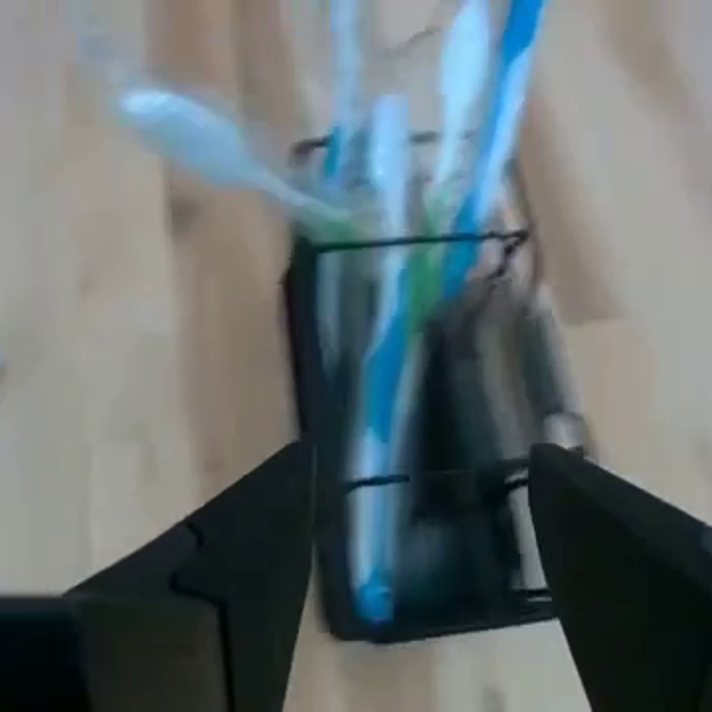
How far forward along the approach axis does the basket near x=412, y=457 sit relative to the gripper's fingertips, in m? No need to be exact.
0.10
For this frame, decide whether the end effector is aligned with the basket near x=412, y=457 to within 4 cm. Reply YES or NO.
NO
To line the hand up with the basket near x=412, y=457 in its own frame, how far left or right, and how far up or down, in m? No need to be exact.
right by 0.01 and down by 0.05
